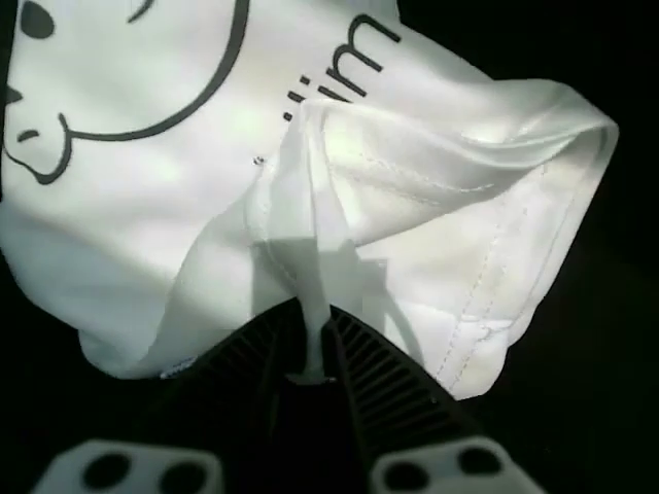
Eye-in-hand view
1. How much depth separates point column 188, row 27 from point column 564, row 283? Tell me briefly.
By about 5.5 centimeters.
2. How much depth separates point column 98, row 199 from point column 570, row 293? Tell me briefly.
By about 4.7 centimeters.
3. How much depth separates point column 405, row 170 from point column 524, row 311? Tell me briefly.
By about 2.4 centimeters.
4. For this image, determine the depth of the crumpled white shirt at column 145, row 216. Tell me briefly.
Maybe 13.7 centimeters.
